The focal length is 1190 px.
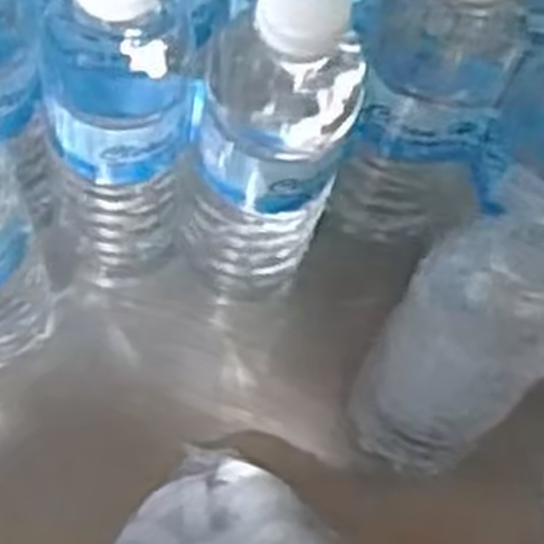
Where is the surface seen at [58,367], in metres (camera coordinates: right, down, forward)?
(-0.105, 0.047, 0.576)

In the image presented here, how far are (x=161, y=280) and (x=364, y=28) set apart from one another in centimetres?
18.1

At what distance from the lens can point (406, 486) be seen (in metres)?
0.562

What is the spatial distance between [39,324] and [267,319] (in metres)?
0.114

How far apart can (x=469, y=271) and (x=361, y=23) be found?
0.122m

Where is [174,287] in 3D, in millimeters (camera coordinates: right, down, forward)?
(-49, 8, 599)

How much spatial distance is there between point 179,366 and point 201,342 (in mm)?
17

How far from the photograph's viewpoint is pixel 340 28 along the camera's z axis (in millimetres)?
420

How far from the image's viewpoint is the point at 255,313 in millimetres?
597

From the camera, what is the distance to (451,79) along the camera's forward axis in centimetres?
47.9

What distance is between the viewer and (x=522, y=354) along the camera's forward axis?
0.427 metres

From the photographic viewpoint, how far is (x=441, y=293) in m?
0.420

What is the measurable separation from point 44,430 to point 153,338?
0.233 ft

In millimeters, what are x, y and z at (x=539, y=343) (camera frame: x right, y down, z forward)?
(93, 25, 424)

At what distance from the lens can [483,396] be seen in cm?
44.6

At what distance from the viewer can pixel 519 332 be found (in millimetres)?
417

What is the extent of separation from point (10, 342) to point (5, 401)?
29 mm

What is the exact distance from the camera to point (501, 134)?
0.482 metres
